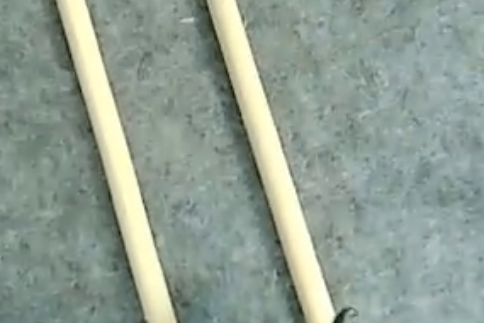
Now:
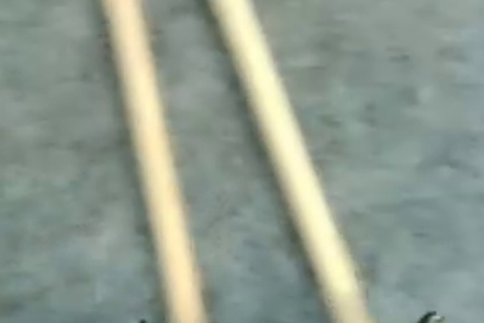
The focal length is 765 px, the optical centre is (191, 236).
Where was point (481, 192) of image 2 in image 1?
out of view
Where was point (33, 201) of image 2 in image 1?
out of view
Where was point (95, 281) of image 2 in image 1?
out of view
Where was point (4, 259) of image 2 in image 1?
out of view
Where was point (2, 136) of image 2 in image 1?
out of view
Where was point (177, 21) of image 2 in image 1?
out of view
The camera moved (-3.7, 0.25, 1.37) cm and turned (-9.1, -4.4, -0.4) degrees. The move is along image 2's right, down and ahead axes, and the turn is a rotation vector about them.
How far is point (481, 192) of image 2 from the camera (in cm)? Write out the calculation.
Match in image 1: out of view, so can't triangulate
Depth by eye: about 14.0 cm
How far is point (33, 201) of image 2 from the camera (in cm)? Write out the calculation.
Match in image 1: out of view, so can't triangulate
Depth by eye: about 14.0 cm
